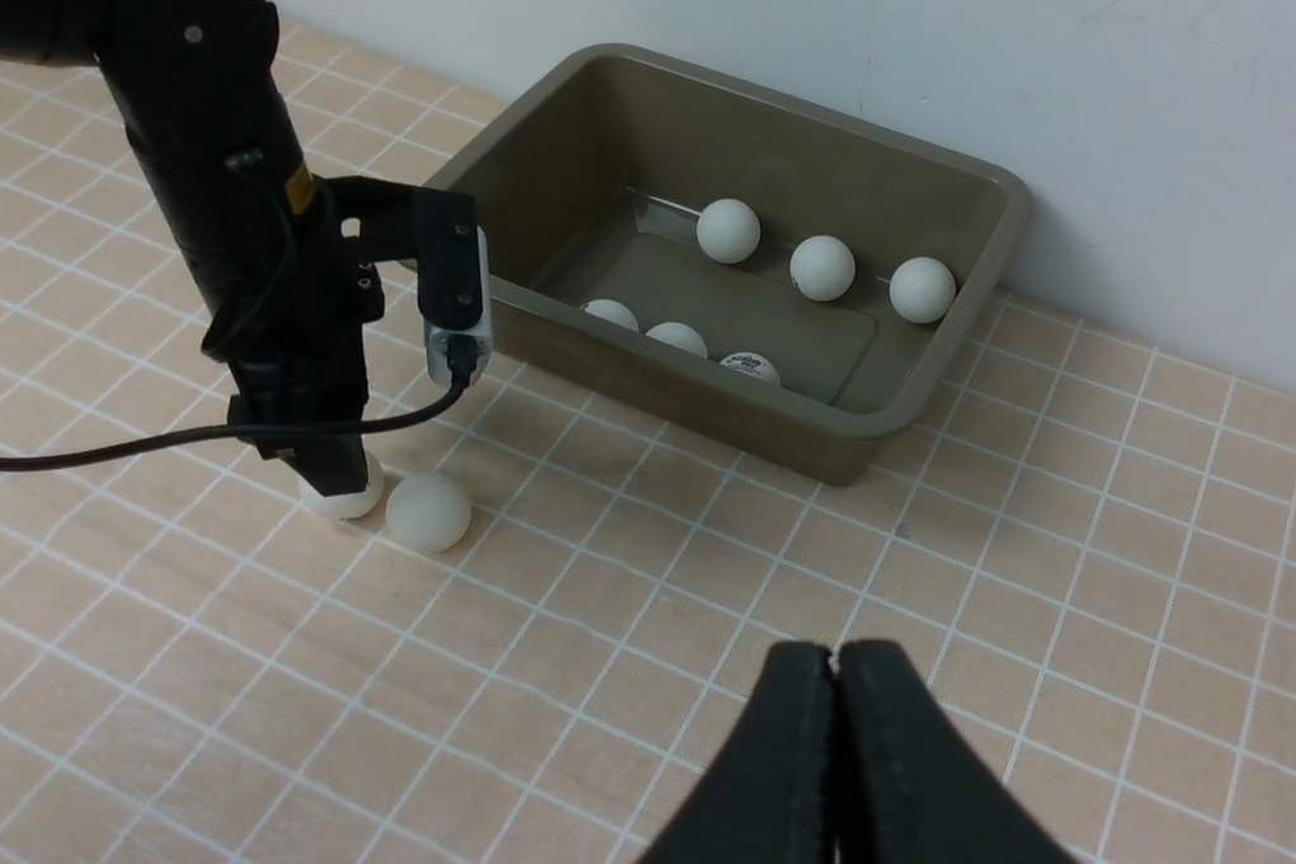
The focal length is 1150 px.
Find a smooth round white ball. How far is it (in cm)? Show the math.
Position in the image: (825, 263)
Opposite edges: (822, 236), (822, 301)
Apparent span = 301 − 236 = 65 px
Actual span ≈ 3.9 cm
Depth = focal length × actual span / apparent span = 1150 × 3.9 / 65 = 69.0 cm
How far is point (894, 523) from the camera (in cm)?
61.9
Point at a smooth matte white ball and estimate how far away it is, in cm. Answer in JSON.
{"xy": [345, 506], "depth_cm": 59.4}
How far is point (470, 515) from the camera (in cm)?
59.3
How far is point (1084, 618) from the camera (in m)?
0.587
